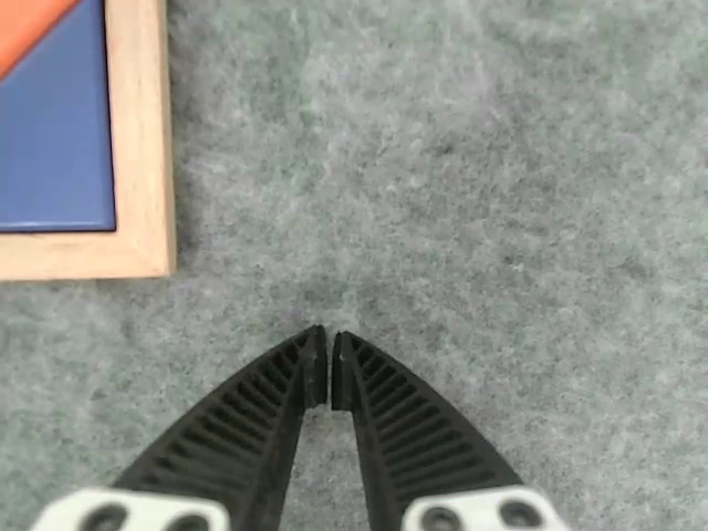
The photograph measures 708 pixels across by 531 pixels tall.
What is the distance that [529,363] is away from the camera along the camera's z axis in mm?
134

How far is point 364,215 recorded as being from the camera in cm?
12.2

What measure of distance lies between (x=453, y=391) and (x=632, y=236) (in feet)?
0.207

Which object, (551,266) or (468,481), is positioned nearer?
(468,481)

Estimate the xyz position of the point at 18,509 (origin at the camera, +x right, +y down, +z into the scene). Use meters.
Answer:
(-0.078, 0.059, 0.118)

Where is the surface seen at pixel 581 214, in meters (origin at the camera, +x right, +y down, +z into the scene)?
(0.061, -0.012, 0.131)

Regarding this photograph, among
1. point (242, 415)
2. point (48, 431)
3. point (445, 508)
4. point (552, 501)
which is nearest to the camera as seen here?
point (445, 508)

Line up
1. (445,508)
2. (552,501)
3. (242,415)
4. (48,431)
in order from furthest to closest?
1. (552,501)
2. (48,431)
3. (242,415)
4. (445,508)

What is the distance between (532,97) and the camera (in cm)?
12.5

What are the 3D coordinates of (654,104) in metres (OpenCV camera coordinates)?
(0.079, -0.040, 0.131)

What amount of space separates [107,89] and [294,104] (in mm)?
40

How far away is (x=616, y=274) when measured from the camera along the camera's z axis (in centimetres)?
13.5

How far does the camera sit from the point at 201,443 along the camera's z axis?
0.089 m

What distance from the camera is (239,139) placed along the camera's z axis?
0.116 m

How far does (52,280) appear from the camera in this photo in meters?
0.113

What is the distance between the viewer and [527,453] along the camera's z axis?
0.137 metres

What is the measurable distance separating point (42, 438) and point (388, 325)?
86mm

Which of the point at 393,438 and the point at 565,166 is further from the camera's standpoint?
the point at 565,166

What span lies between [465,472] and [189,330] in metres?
0.070

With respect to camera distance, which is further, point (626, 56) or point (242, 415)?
point (626, 56)

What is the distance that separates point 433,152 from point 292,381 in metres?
0.064

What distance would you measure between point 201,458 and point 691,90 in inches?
5.77

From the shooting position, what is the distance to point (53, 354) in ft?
0.377
